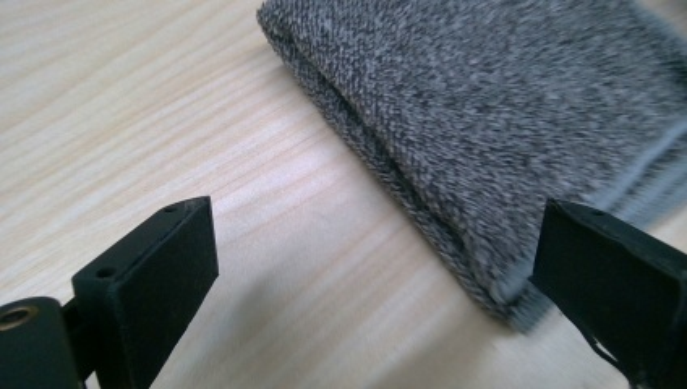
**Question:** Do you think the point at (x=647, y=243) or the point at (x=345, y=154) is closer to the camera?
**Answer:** The point at (x=647, y=243)

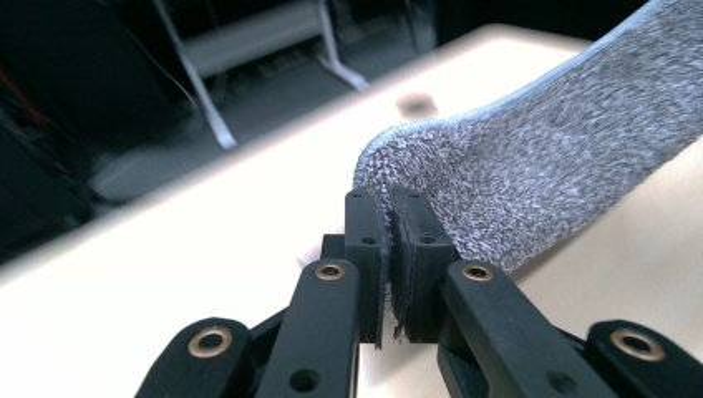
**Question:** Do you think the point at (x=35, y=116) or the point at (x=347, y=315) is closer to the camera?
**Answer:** The point at (x=347, y=315)

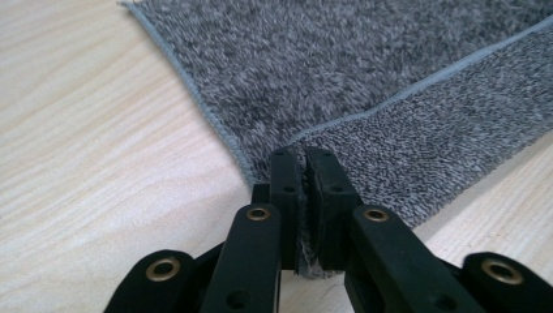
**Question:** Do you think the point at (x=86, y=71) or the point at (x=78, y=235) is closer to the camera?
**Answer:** The point at (x=78, y=235)

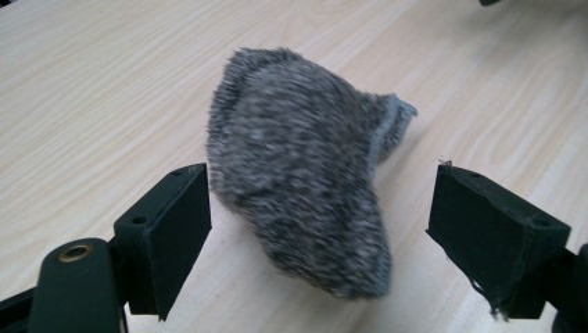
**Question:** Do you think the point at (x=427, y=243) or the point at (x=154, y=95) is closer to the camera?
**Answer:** The point at (x=427, y=243)

